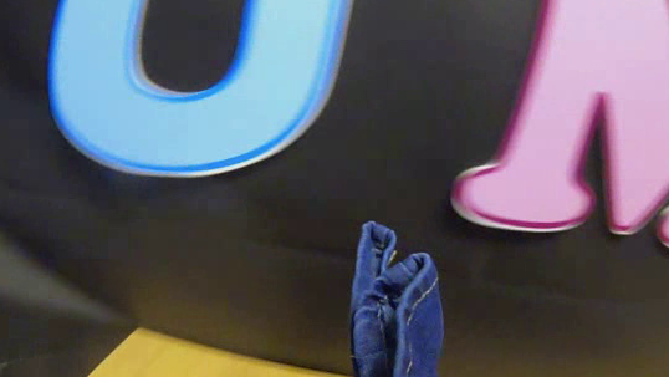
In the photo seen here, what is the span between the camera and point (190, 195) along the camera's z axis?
40.3 cm

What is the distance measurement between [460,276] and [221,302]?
304mm

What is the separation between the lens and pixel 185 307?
1.662 feet

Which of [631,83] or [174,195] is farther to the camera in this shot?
[174,195]

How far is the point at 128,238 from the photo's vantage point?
17.88 inches

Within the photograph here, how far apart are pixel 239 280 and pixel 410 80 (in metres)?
0.32

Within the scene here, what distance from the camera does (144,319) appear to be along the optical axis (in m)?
0.54

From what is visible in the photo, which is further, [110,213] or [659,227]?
[110,213]

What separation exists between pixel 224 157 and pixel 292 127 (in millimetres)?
75

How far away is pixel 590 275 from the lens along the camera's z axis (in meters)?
0.35

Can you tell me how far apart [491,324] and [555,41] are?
0.36 metres

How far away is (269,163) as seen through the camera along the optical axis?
36.7 cm

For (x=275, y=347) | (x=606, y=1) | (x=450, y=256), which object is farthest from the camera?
(x=275, y=347)

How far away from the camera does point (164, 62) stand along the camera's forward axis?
0.34 meters

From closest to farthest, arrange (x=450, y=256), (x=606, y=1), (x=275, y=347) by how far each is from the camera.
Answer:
1. (x=606, y=1)
2. (x=450, y=256)
3. (x=275, y=347)

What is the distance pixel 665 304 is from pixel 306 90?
50.1 centimetres

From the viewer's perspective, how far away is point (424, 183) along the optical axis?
347 millimetres

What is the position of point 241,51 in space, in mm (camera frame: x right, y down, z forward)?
(-85, -137, 327)

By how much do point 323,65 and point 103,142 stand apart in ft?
0.84

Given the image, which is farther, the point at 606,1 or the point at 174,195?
the point at 174,195

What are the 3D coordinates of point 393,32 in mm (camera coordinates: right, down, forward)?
(40, -145, 301)

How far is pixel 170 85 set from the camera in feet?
1.14

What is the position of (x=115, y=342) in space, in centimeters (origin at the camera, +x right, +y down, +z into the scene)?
(-38.7, 26.2, 55.3)
